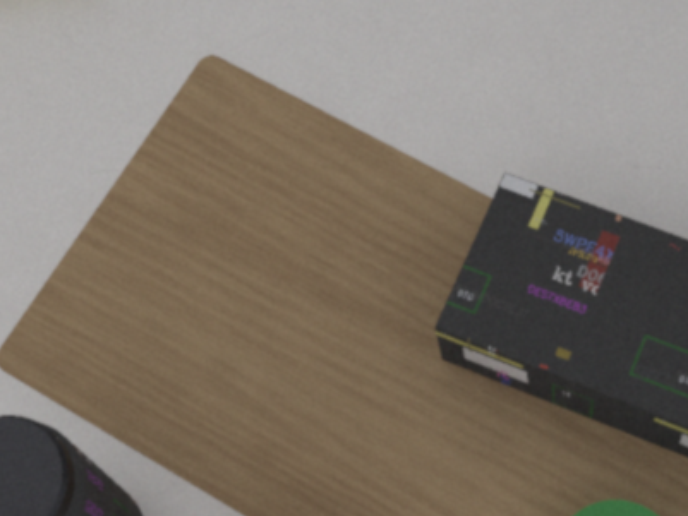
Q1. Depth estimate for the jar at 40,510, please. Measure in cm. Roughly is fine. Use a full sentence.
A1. The camera is separated from the jar at 40,510 by 72 cm.

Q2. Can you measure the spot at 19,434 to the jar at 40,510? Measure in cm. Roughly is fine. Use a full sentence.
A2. In the real scene, the spot at 19,434 and the jar at 40,510 are separated by 4 cm, point to point.

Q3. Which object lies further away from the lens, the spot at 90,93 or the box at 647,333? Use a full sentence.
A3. Measured from the camera, the farther of the spot at 90,93 and the box at 647,333 is the spot at 90,93.

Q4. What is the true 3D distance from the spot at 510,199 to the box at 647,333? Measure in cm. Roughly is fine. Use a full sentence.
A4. Measured in 3D, the distance from the spot at 510,199 to the box at 647,333 is 10 cm.

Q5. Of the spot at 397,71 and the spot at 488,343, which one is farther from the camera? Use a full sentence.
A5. Out of the spot at 488,343 and the spot at 397,71, the one further from the camera is the spot at 397,71.

